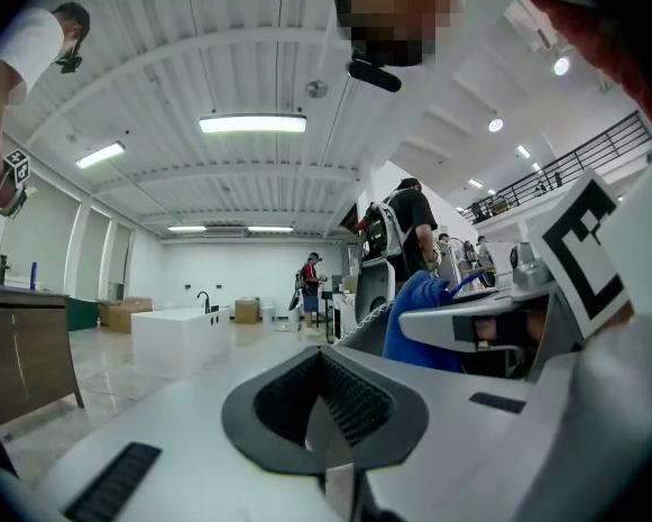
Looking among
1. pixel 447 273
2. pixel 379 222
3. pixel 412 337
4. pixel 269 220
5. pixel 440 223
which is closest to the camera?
pixel 412 337

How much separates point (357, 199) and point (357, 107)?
1845mm

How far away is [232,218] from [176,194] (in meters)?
1.446

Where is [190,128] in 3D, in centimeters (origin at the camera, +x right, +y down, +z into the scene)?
(-175.4, -174.9, 148.5)

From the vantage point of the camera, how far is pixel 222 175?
2334 millimetres

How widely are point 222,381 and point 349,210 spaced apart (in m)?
3.932

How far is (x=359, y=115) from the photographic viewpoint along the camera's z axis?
1.725 metres

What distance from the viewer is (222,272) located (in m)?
4.472

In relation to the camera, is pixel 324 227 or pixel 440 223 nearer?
pixel 440 223

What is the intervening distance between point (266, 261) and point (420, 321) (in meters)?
5.015

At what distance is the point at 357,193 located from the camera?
3.126 meters

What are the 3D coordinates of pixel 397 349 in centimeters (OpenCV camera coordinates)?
(7.4, 9.0, 15.6)

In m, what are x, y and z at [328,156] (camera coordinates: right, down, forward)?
(0.050, -1.668, 2.459)

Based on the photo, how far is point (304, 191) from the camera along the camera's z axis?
3.401m

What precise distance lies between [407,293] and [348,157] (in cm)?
291.6

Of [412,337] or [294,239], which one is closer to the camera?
[412,337]

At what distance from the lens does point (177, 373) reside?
1152 mm

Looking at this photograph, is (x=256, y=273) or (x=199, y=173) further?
(x=256, y=273)

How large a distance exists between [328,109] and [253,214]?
3.107 meters

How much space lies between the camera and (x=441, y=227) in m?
3.428

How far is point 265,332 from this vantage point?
3510 mm

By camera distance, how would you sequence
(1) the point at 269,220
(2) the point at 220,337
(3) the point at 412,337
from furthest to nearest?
(1) the point at 269,220 → (2) the point at 220,337 → (3) the point at 412,337

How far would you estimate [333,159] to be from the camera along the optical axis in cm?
254.5
